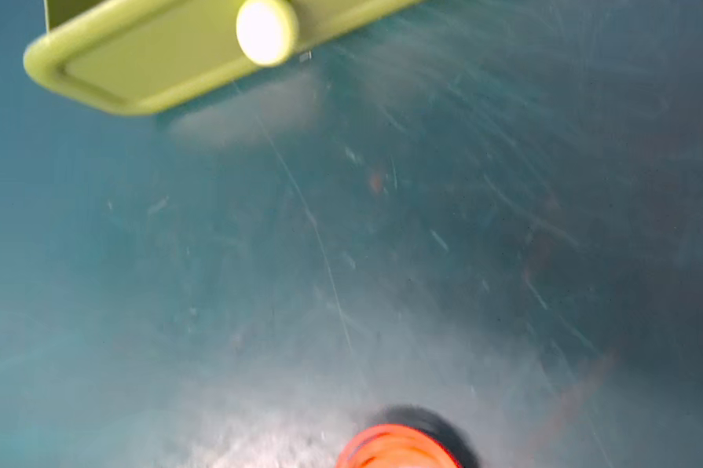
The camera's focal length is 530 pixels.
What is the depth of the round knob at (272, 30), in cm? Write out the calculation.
True size ≈ 2.4 cm
Edge pixels: (236, 30), (298, 30)
Size in the image = 298 − 236 = 62 px
Distance = focal length × true size ÷ size in the image = 530 × 2.4 ÷ 62 = 20.5 cm
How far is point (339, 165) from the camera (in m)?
0.229
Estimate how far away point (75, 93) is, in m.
0.230
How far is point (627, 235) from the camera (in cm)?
18.4
